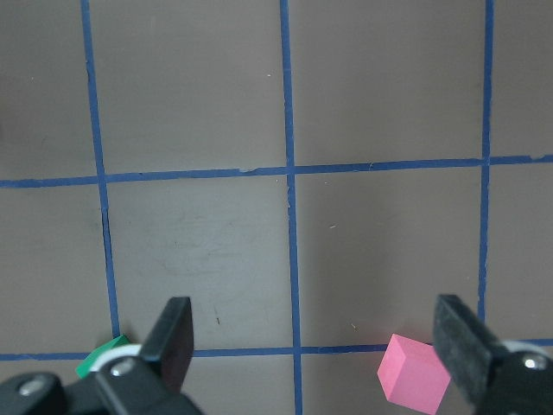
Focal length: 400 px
The camera is separated from the spot at [123, 78] by 48.9 cm.
The camera is separated from the spot at [3, 325] by 53.4 cm.
The camera is separated from the spot at [88, 333] by 53.3 cm.
The camera is separated from the spot at [244, 81] by 48.6 cm.
The camera is separated from the spot at [488, 244] by 50.5 cm.
The camera is separated from the spot at [440, 105] by 48.4 cm.
The vector from the spot at [244, 81] to the spot at [488, 244] has a length of 36.2 cm.
